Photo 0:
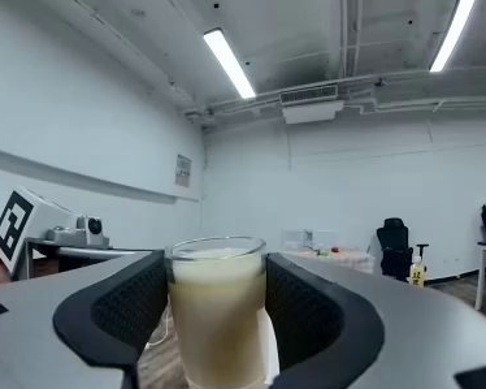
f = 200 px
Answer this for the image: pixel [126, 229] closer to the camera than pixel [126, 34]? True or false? false
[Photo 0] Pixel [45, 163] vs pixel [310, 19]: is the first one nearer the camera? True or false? true
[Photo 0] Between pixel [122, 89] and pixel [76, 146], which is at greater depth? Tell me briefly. Pixel [122, 89], by depth.
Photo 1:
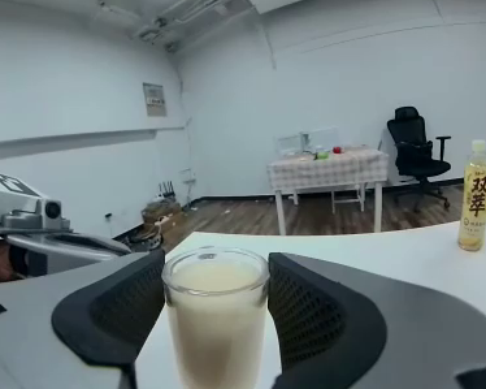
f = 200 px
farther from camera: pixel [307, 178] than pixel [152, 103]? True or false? false
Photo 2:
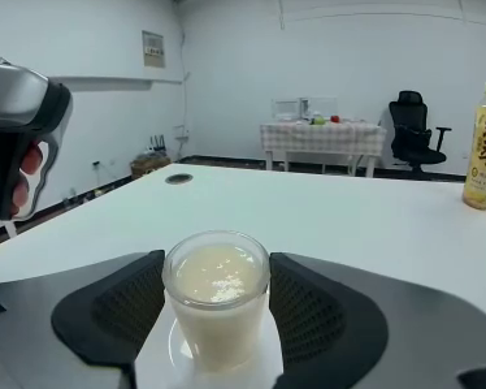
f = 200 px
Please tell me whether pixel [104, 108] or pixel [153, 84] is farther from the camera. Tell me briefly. The farther one is pixel [153, 84].
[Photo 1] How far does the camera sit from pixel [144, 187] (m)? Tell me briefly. I'd estimate 2.68 meters.
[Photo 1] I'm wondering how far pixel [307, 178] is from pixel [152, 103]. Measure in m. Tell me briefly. Around 2.50 meters.
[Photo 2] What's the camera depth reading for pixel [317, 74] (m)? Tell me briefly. Roughly 2.28 meters.
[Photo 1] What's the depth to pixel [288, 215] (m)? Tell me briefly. Depth: 2.61 meters.
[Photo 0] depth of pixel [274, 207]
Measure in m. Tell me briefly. That's 3.53 meters.
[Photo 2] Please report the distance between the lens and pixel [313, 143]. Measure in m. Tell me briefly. Looks like 1.63 meters.
